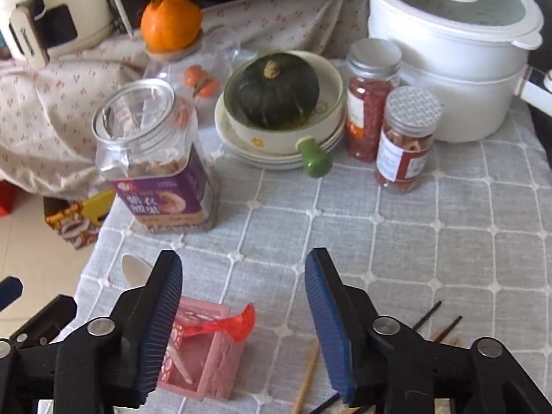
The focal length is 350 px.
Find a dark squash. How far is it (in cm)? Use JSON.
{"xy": [279, 88], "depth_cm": 39.7}
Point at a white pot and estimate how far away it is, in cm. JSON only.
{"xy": [447, 34], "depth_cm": 30.1}
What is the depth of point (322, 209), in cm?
40.1
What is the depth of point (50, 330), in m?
0.166
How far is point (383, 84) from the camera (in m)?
0.338
